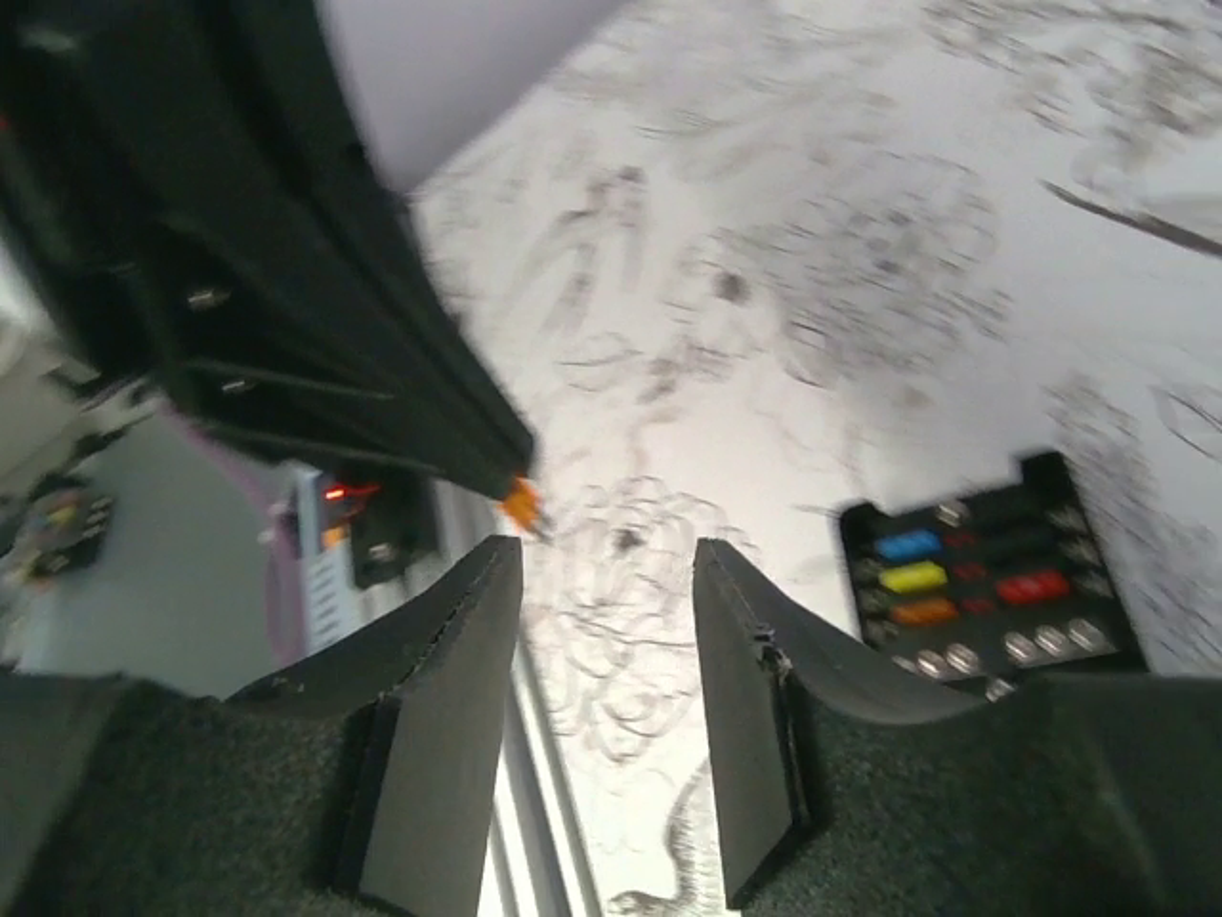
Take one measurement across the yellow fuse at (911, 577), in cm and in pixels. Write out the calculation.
True span ≈ 2.3 cm
Endpoints: (881, 584), (945, 571)
Span in the image = sqrt((945 - 881)^2 + (584 - 571)^2) = 65 px
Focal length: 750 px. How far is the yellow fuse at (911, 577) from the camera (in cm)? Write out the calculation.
Distance = focal length * true span / span in the image = 750 * 2.3 / 65 = 26.5 cm
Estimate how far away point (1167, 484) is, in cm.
27.1
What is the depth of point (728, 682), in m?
0.107
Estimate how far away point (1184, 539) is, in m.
0.261
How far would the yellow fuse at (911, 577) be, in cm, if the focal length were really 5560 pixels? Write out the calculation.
Distance = focal length * true span / span in the image = 5560 * 2.3 / 65 = 196.7 cm
